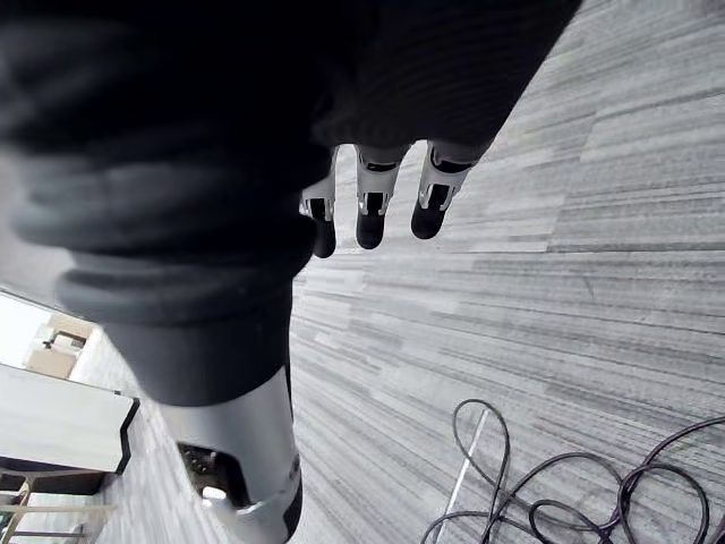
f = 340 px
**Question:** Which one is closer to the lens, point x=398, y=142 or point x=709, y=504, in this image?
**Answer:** Point x=398, y=142

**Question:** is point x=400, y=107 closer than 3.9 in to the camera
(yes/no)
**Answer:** Yes

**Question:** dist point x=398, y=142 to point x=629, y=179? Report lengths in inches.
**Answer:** 28.4 in

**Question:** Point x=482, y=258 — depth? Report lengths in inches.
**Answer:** 30.3 in

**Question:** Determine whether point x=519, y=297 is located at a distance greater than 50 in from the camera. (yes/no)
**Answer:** No

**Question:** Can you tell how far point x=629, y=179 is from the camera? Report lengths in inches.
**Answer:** 23.8 in

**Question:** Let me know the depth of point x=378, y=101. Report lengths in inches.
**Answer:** 2.7 in

